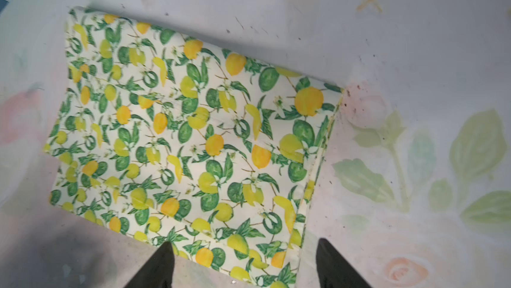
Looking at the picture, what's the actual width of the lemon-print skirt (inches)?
approx. 8.9 inches
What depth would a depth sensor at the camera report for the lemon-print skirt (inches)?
approx. 9.0 inches
